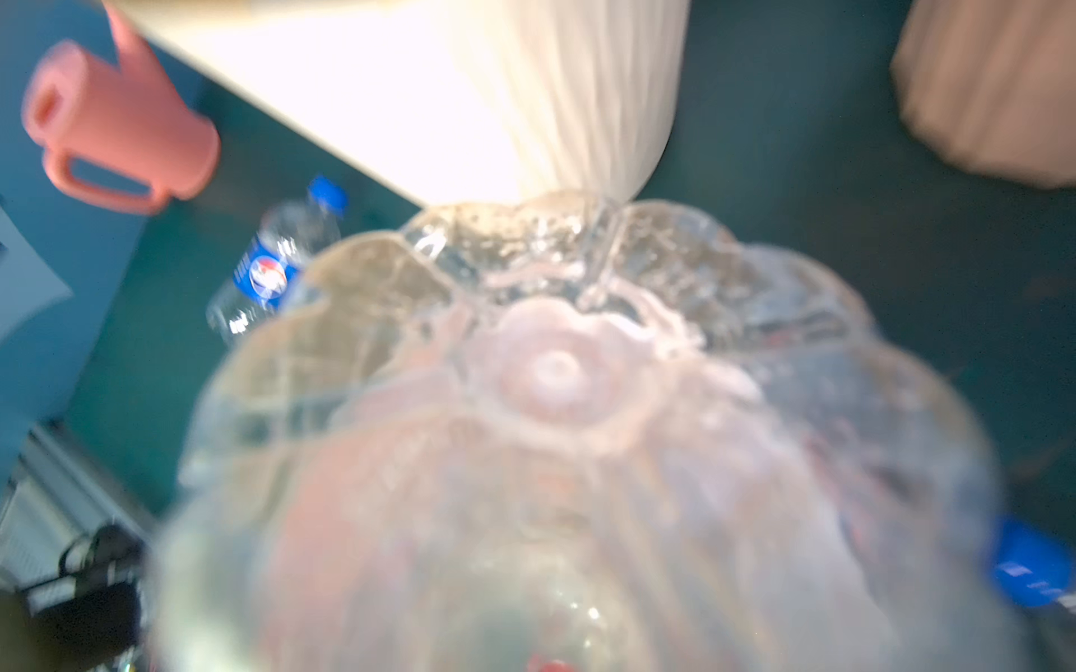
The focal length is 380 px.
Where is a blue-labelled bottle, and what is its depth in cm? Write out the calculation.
Pixel: (300, 225)
Endpoints: (212, 327), (337, 186)
Span in the image = √((337 − 212)² + (327 − 186)²) = 188 px
True span ≈ 15.8 cm
Distance = focal length × true span / span in the image = 380 × 15.8 / 188 = 31.9 cm
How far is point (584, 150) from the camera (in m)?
0.18
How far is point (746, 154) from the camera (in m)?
0.27
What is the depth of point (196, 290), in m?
0.44
